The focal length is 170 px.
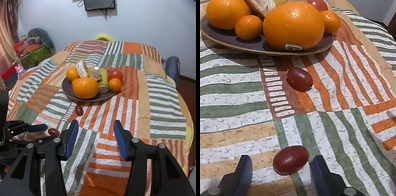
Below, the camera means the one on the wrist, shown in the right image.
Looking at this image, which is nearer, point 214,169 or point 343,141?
point 214,169

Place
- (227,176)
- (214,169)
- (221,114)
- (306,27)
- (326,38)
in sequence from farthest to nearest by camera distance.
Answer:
(326,38), (306,27), (221,114), (214,169), (227,176)

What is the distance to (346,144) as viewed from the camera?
0.146m

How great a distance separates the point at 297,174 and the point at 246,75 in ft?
0.362

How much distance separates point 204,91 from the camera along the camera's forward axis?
0.143 m

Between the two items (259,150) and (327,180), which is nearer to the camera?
(327,180)

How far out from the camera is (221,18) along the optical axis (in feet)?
0.570

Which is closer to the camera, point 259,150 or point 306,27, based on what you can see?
point 259,150

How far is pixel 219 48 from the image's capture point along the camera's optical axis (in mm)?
182

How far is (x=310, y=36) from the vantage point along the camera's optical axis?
0.162m

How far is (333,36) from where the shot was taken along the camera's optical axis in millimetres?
242

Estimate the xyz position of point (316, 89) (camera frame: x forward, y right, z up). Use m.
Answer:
(0.180, 0.020, 0.010)

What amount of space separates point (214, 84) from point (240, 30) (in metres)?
0.073

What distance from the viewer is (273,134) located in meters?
0.135

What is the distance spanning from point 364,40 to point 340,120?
200 millimetres

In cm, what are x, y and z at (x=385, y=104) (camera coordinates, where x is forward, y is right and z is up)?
(20.7, 12.0, -0.6)

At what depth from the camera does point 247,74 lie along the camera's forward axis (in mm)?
169

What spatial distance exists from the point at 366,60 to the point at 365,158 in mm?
165

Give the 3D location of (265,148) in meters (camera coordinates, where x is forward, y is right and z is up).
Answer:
(0.126, -0.026, -0.040)

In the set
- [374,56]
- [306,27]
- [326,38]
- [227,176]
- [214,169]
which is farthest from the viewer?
[374,56]

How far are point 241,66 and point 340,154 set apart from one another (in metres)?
0.135

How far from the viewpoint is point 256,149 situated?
124mm

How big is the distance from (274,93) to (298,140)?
55 millimetres
